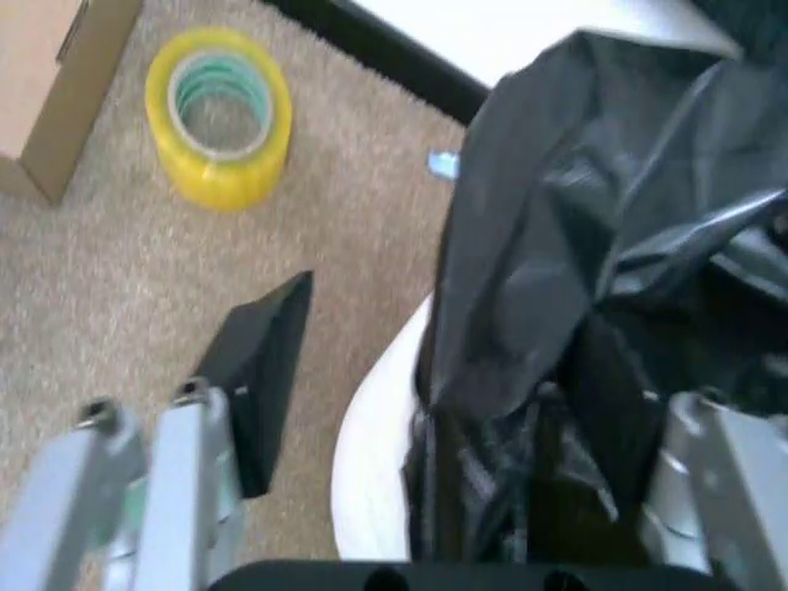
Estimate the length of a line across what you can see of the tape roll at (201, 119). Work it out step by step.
Real span ≈ 11.9 cm
Edges: (148, 119), (291, 119)
Apparent span = 291 − 148 = 143 px
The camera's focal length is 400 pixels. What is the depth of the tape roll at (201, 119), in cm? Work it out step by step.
Distance = focal length × real span ÷ apparent span = 400 × 11.9 ÷ 143 = 33.3 cm
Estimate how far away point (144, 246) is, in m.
0.342
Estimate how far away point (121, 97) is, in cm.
36.3
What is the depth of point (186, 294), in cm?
34.5
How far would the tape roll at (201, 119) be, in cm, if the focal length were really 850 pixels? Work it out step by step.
Distance = focal length × real span ÷ apparent span = 850 × 11.9 ÷ 143 = 70.7 cm
